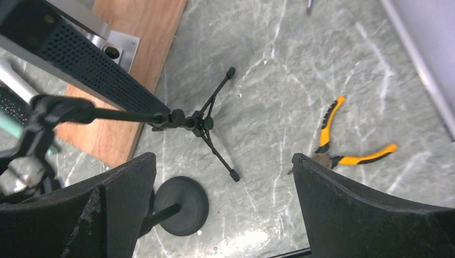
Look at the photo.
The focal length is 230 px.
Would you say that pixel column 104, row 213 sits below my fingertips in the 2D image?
Yes.
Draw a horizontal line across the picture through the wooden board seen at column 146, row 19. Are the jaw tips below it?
Yes.
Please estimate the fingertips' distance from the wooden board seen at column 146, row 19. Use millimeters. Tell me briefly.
442 millimetres, roughly.
